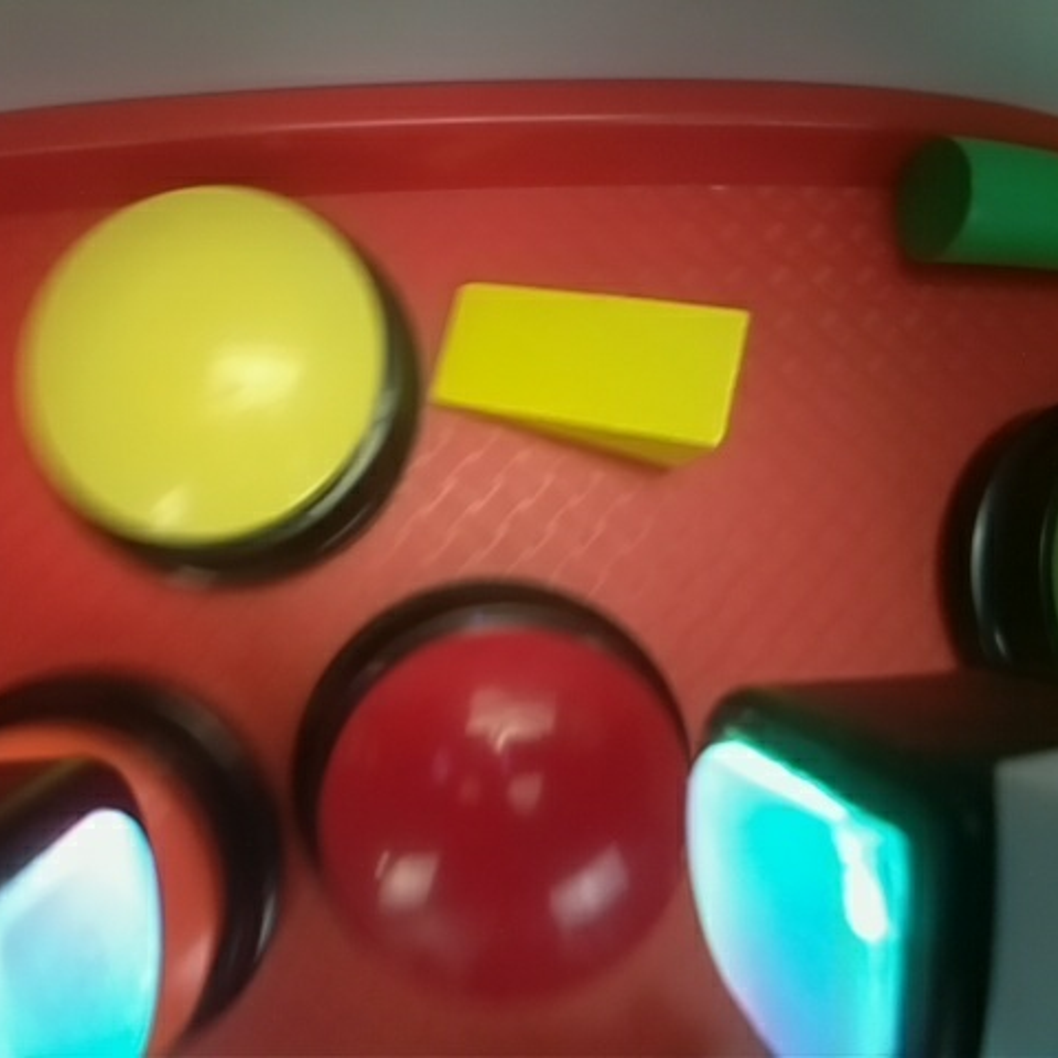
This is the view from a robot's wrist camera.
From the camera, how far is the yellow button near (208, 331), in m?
0.137

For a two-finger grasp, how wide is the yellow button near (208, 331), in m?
0.071

